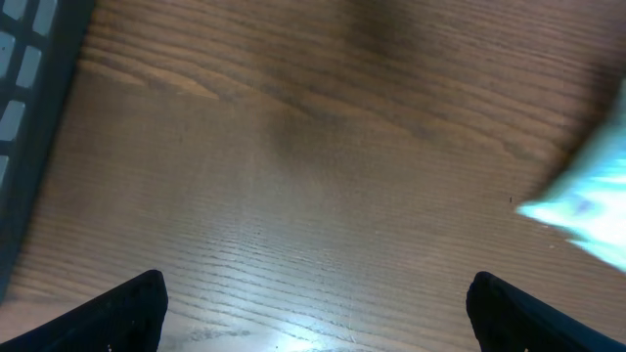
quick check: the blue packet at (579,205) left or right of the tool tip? Right.
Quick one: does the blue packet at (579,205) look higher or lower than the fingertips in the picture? Higher.
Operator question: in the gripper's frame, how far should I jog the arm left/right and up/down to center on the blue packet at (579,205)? Right 0.229 metres, down 0.070 metres.
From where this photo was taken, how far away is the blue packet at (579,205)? 0.272 metres.
